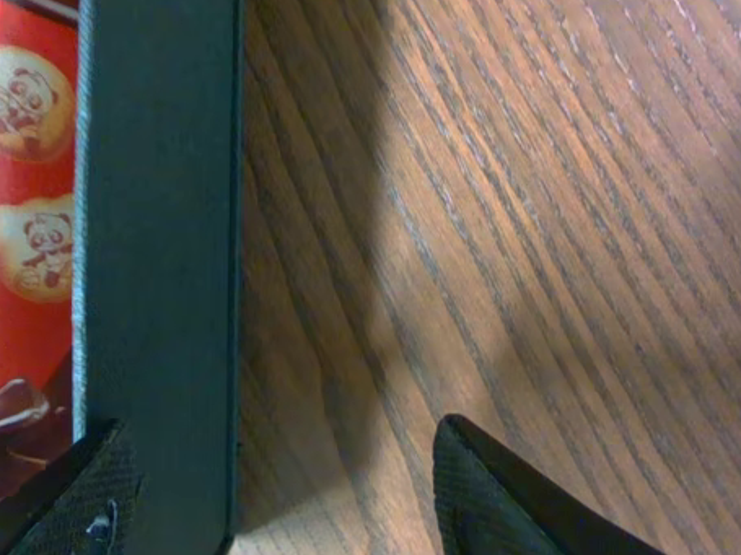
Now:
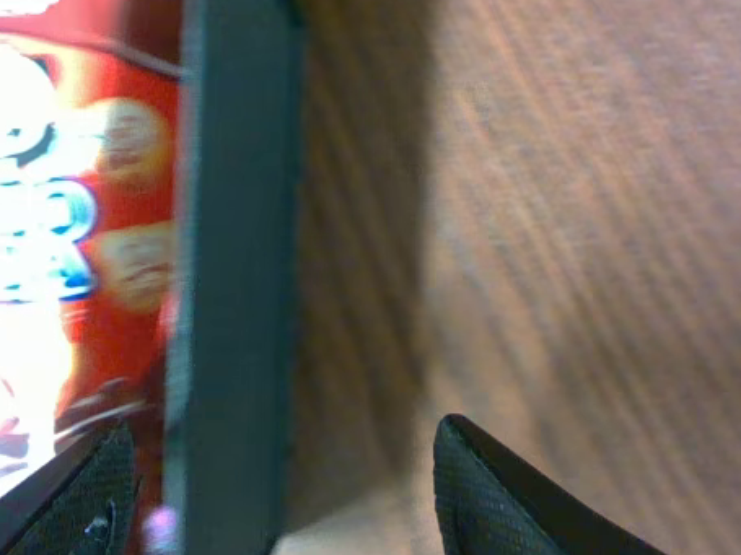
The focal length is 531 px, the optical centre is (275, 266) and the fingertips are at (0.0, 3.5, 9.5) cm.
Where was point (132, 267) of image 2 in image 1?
[30, 249]
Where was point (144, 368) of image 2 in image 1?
[50, 367]
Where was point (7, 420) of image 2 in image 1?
out of view
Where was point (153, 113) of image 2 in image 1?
[48, 65]
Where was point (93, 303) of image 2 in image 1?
out of view
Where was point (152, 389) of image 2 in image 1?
[59, 391]
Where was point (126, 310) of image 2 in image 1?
[24, 300]
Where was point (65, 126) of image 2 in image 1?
out of view
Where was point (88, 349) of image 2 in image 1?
out of view
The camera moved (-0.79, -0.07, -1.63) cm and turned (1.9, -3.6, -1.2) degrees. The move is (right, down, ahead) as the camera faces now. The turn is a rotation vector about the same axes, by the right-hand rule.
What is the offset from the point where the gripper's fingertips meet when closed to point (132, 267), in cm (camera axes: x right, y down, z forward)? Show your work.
Match in image 1: (30, 249)
Lens distortion: small
With the camera's turn undone = (30, 249) rotated by (-1.9, 3.6, 1.2) degrees = (70, 262)
Shift in x = 70 - 132 = -62 px
Pixels from centre = 70 - 275 = -205 px
Depth = (focal length × move right - pixels from centre × move ahead) / shift = (531 × (-0.79) - (-205) × (-1.63)) / (-62) = (-419.49 - 334.15) / (-62) = -753.64 / (-62) = 12.2 cm
Right of the camera = (x - centre x) × depth / focal length = (132 - 275) × 12.2 / 531 = -3.3 cm
Down from the camera = (y - centre y) × depth / focal length = (267 - 266) × 12.2 / 531 = 0.0 cm
From the fingertips = (right, down, depth) - fingertips = (-3.3, 0.0, 12.2) - (0.0, 3.5, 9.5) = (-3.3, -3.5, 2.7) cm
If I closed now, would that point be between the fingertips? no
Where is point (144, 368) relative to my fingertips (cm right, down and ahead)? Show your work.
Match in image 1: (50, 367)
Lens distortion: small
With the camera's turn undone = (50, 367) rotated by (-1.9, 3.6, 1.2) degrees = (85, 378)
Shift in x = 85 - 144 = -59 px
Pixels from centre = 85 - 275 = -190 px
Depth = (focal length × move right - pixels from centre × move ahead) / shift = (531 × (-0.79) - (-190) × (-1.63)) / (-59) = (-419.49 - 309.7) / (-59) = -729.19 / (-59) = 12.4 cm
Right of the camera = (x - centre x) × depth / focal length = (144 - 275) × 12.4 / 531 = -3.1 cm
Down from the camera = (y - centre y) × depth / focal length = (368 - 266) × 12.4 / 531 = 2.4 cm
From the fingertips = (right, down, depth) - fingertips = (-3.1, 2.4, 12.4) - (0.0, 3.5, 9.5) = (-3.1, -1.1, 2.9) cm
If I closed now, would that point be between the fingertips? no
